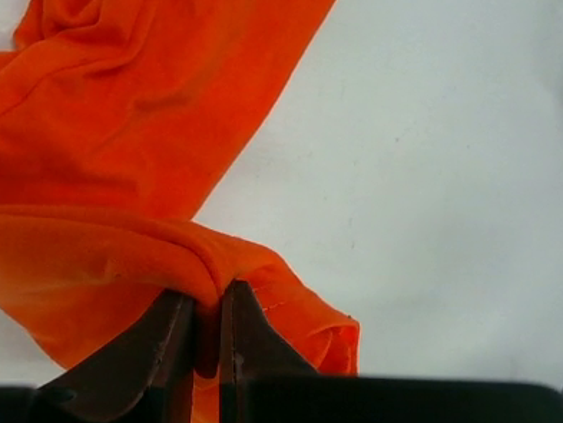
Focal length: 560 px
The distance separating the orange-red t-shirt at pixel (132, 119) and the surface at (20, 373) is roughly 12 cm.
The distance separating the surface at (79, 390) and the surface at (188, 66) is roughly 16 cm.
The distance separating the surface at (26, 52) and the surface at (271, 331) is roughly 13 cm.
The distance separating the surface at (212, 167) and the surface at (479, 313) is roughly 31 cm.
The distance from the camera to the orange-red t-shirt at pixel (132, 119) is 20 cm.
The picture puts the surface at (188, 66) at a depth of 21 cm.
